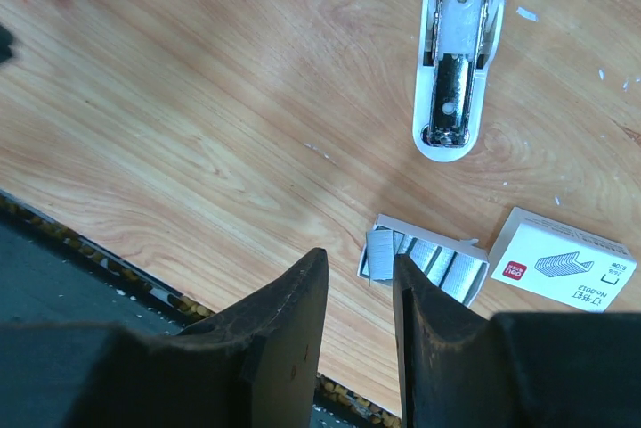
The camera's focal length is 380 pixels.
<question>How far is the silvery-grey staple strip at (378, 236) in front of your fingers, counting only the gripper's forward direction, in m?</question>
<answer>I'd say 0.021 m.</answer>
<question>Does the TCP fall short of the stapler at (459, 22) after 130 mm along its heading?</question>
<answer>no</answer>
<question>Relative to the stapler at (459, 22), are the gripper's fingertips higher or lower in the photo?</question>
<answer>In the photo, the gripper's fingertips appear lower than the stapler at (459, 22).</answer>
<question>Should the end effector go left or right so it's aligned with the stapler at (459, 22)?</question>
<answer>Right!</answer>
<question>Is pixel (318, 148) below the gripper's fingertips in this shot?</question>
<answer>No.</answer>
